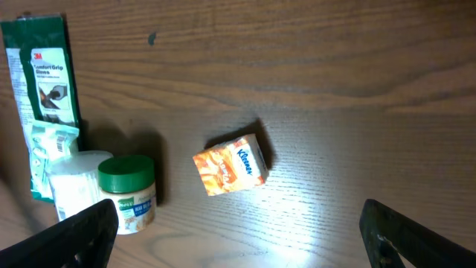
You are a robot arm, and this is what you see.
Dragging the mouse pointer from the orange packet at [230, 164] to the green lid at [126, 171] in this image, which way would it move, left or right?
left
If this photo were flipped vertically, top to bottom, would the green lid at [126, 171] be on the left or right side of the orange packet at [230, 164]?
left
